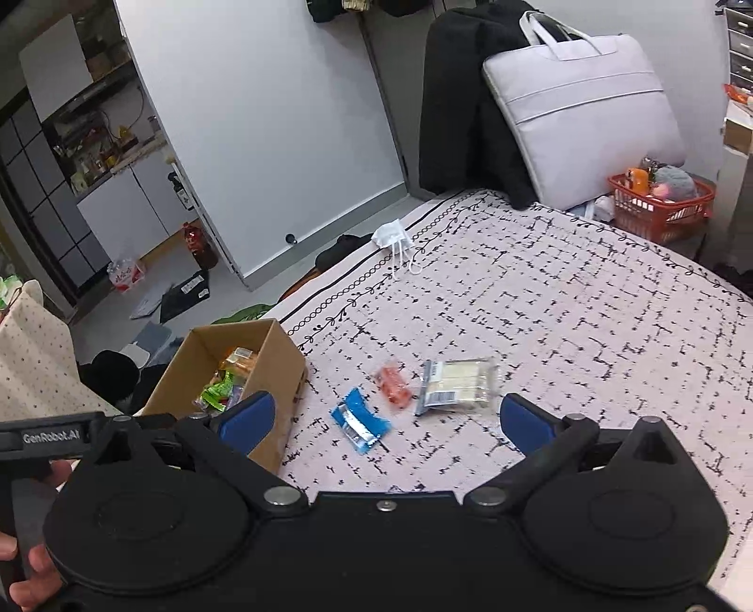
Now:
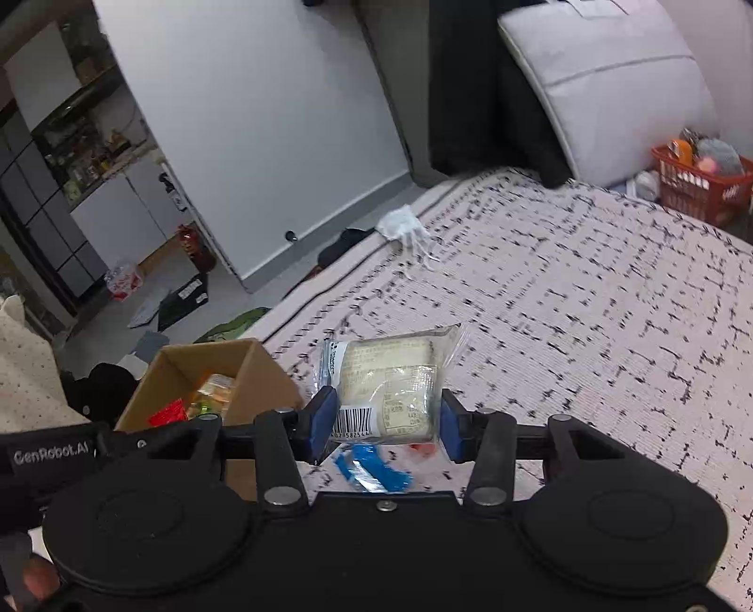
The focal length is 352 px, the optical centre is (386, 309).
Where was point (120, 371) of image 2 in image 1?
[123, 358]
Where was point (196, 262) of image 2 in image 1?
[198, 259]
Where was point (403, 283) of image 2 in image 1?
[390, 283]
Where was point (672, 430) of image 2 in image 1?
[591, 398]
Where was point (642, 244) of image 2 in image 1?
[588, 257]
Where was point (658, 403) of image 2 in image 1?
[582, 379]
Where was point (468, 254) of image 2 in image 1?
[443, 262]
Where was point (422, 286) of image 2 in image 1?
[405, 286]
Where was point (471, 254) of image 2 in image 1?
[446, 262]
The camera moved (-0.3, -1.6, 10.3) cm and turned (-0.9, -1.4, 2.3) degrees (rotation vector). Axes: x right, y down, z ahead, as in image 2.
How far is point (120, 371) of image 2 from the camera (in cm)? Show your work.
Match in image 1: (123, 358)
Lens distortion: too large to triangulate
Estimated depth ≈ 113.8 cm
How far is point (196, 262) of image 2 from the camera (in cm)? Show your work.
Match in image 1: (198, 259)
Lens distortion: too large to triangulate
Estimated depth ≈ 160.1 cm
